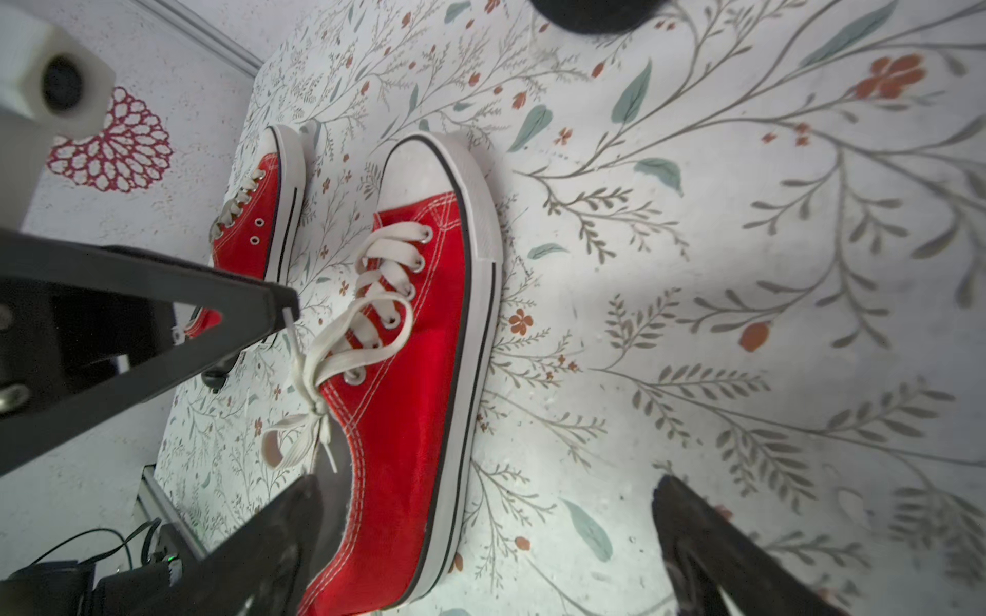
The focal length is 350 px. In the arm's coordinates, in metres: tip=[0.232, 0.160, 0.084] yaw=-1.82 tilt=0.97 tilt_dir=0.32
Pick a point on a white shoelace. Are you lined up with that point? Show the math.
White shoelace: pixel (388, 247)
Where the gripper would land if it went straight down: (597, 469)
Error right in the image ≈ -0.082 m
Error up in the image ≈ 0.101 m
Image right, in the arm's axes = (cos(yaw), sin(yaw)) = (cos(-1.82), sin(-1.82)) = (-0.247, -0.969)
Image up, in the arm's axes = (-sin(yaw), cos(yaw)) = (0.969, -0.247)
Move = error right × image right + error up × image up = -0.082 × (-0.247, -0.969) + 0.101 × (0.969, -0.247) = (0.118, 0.055) m
New position = tip + move = (0.232, 0.160) + (0.118, 0.055) = (0.350, 0.215) m
Length of the move = √(0.118² + 0.055²) = 0.130 m
Lined up (within 0.02 m)? 0.130 ≥ 0.02, so no
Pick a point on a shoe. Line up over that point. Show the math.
Shoe: pixel (388, 377)
Where the gripper would land if it went straight down: (597, 469)
Error right in the image ≈ -0.077 m
Error up in the image ≈ 0.036 m
Image right, in the arm's axes = (cos(yaw), sin(yaw)) = (cos(-1.82), sin(-1.82)) = (-0.247, -0.969)
Image up, in the arm's axes = (-sin(yaw), cos(yaw)) = (0.969, -0.247)
Move = error right × image right + error up × image up = -0.077 × (-0.247, -0.969) + 0.036 × (0.969, -0.247) = (0.054, 0.066) m
New position = tip + move = (0.232, 0.160) + (0.054, 0.066) = (0.286, 0.226) m
Length of the move = √(0.054² + 0.066²) = 0.085 m
Lined up before the move (within 0.02 m)? 0.085 ≥ 0.02, so no
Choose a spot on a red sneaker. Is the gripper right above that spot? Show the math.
Red sneaker: pixel (251, 234)
Where the gripper would land if it went straight down: (597, 469)
Error right in the image ≈ -0.333 m
Error up in the image ≈ 0.189 m
Image right, in the arm's axes = (cos(yaw), sin(yaw)) = (cos(-1.82), sin(-1.82)) = (-0.247, -0.969)
Image up, in the arm's axes = (-sin(yaw), cos(yaw)) = (0.969, -0.247)
Move = error right × image right + error up × image up = -0.333 × (-0.247, -0.969) + 0.189 × (0.969, -0.247) = (0.265, 0.276) m
New position = tip + move = (0.232, 0.160) + (0.265, 0.276) = (0.497, 0.436) m
Length of the move = √(0.265² + 0.276²) = 0.383 m
Lined up (within 0.02 m)? 0.383 ≥ 0.02, so no
